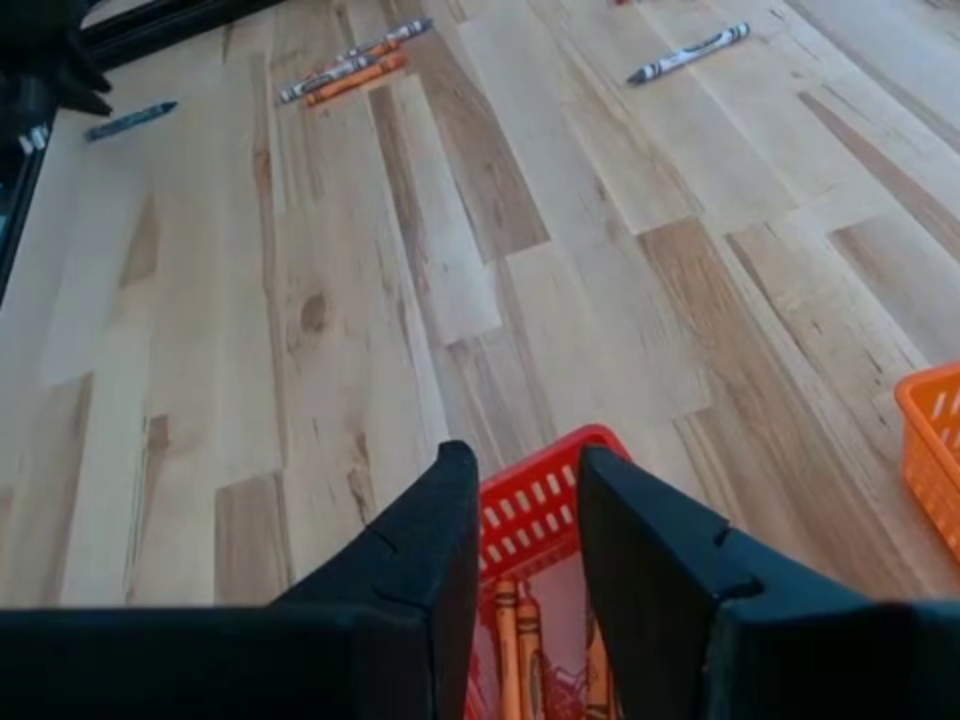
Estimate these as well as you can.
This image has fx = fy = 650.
How far does the arm still need to advance before the fingertips are even with the orange crayon at (509, 647)? -> 10.7 cm
How far apart are the fingertips and the orange-red crayon at (527, 611)? -> 18.0 cm
Tell me how much farther the gripper must advance to line up with the red basket at (531, 549). -> 13.4 cm
